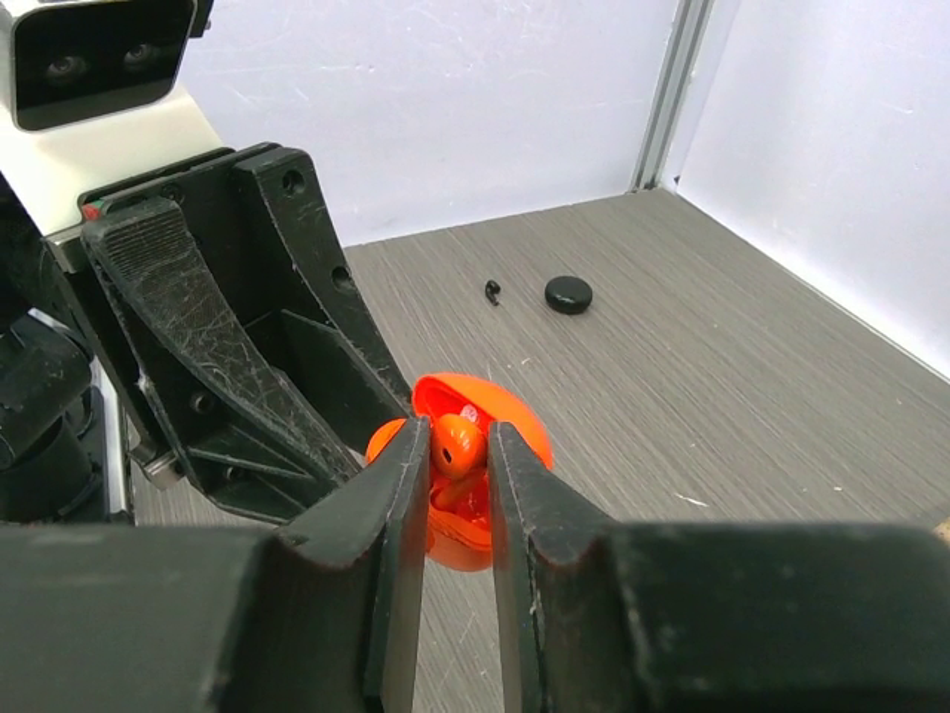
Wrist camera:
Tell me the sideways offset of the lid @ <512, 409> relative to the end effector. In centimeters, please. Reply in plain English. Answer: Close to 1.5 cm to the right.
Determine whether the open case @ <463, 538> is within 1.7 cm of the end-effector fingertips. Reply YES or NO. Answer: NO
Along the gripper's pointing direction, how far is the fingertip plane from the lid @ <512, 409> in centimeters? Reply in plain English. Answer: Something like 1.1 cm.
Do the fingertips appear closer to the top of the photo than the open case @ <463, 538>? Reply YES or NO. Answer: YES.
